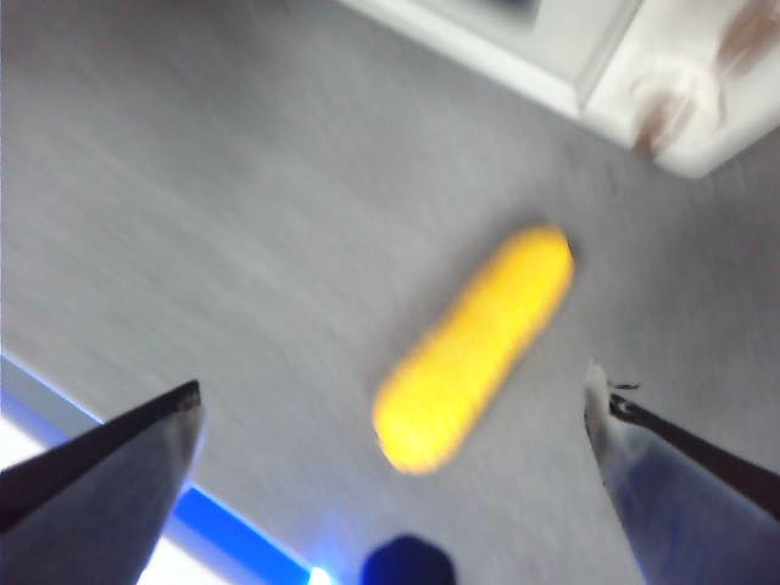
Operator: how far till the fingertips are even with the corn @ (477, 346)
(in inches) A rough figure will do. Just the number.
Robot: 4
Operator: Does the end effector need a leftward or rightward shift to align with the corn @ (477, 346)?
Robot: right
